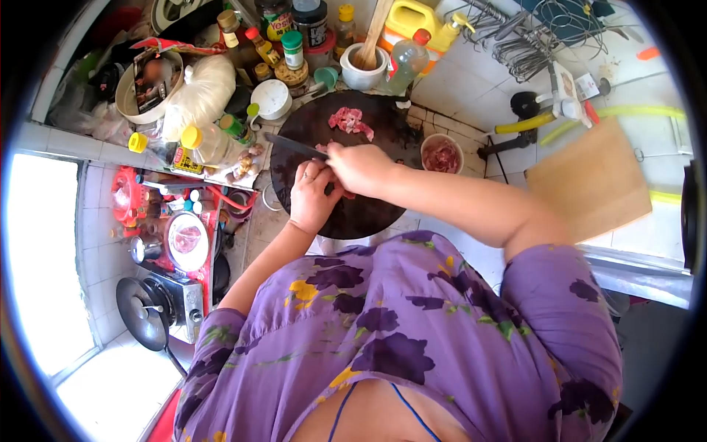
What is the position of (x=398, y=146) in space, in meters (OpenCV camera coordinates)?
(0.195, -0.318, 0.968)

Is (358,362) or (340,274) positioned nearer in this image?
(358,362)

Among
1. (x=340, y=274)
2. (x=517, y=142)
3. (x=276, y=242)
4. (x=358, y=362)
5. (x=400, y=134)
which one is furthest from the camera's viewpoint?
(x=400, y=134)

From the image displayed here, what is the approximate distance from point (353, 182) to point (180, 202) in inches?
27.21

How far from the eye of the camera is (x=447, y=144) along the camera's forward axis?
74.3 centimetres

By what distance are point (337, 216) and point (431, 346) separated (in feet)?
1.10

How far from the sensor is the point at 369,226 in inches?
18.33

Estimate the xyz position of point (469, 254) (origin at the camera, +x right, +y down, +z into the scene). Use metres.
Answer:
(0.505, 0.166, 0.897)

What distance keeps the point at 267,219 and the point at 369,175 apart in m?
1.10

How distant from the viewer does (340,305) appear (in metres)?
0.22

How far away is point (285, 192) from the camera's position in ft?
1.44

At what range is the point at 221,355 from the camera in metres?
0.17

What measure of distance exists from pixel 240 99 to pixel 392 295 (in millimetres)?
436

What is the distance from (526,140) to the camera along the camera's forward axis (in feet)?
1.81

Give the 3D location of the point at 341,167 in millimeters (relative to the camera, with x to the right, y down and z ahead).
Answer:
(-22, -80, 356)

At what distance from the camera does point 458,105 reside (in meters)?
0.69

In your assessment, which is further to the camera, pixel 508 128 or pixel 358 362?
pixel 508 128

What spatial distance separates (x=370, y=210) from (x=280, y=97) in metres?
0.29

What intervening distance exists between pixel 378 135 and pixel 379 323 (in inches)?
35.64

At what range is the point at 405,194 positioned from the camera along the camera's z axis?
31.9 cm

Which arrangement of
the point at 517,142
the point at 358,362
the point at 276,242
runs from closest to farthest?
the point at 358,362 < the point at 276,242 < the point at 517,142

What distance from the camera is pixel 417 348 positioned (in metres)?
0.15
